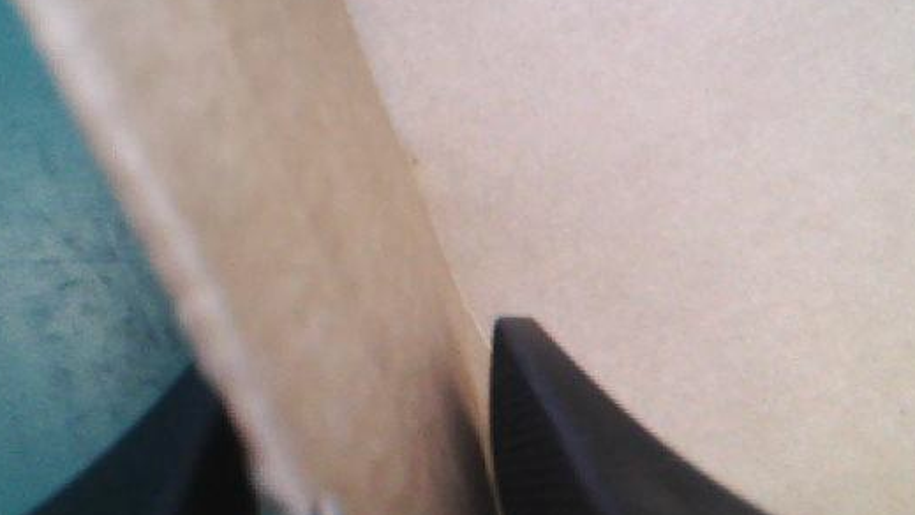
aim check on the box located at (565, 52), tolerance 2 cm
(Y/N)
N
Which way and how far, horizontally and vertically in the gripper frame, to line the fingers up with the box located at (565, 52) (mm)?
It's 35 mm right and 33 mm up.
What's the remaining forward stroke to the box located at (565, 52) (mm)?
Around 57 mm forward.
